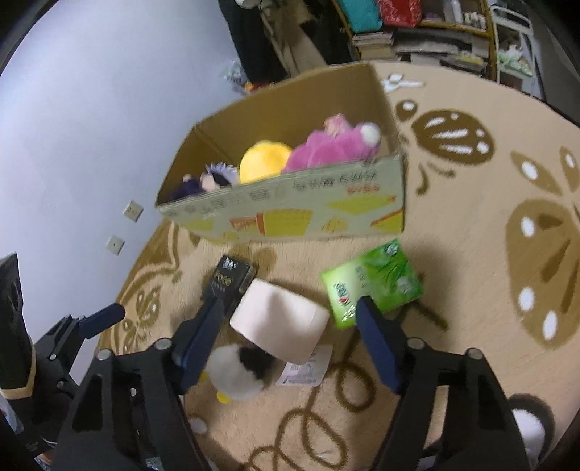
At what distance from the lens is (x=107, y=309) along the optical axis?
152 mm

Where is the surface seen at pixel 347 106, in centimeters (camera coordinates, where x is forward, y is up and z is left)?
(22.0, 15.6, -6.7)

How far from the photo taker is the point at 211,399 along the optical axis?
0.204 m

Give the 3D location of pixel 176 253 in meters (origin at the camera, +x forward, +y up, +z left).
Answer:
(0.360, -0.022, 0.200)

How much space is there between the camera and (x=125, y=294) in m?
0.381

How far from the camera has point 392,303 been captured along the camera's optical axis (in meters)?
0.155

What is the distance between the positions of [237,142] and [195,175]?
79 millimetres

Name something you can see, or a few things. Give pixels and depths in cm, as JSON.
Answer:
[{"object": "dark-haired doll", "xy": [214, 179], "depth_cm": 26.2}, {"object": "pink plush", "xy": [334, 147], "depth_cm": 16.9}, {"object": "rug", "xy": [471, 290], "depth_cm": 14.6}, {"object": "yellow plush", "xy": [265, 161], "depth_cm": 25.8}, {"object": "pink paper roll", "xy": [279, 322], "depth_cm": 16.3}, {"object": "green tissue pack", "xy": [373, 284], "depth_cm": 16.6}]

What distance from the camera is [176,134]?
957mm

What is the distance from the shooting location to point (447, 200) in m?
0.188

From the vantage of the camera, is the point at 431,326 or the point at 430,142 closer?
the point at 431,326

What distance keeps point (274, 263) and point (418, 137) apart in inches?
9.59

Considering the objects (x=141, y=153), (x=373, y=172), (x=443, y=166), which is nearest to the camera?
(x=373, y=172)

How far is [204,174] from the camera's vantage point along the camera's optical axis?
0.272 m

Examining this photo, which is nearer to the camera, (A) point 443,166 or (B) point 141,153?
(A) point 443,166

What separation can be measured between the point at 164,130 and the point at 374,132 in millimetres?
1129

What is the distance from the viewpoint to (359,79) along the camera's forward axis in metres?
0.183

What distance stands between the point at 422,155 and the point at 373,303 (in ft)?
0.706
